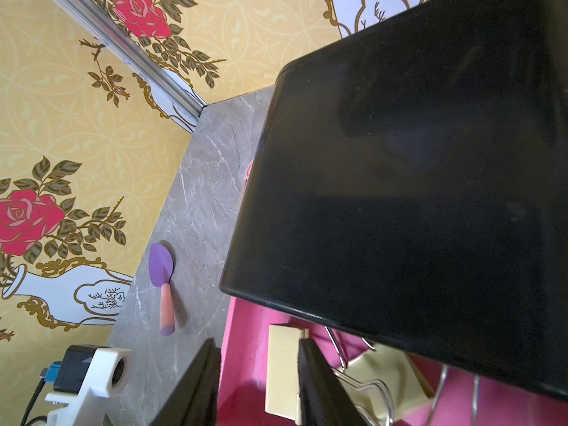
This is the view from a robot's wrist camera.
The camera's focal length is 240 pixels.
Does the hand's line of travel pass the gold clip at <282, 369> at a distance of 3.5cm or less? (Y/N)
N
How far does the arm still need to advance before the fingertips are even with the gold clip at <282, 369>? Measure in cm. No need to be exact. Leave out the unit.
4
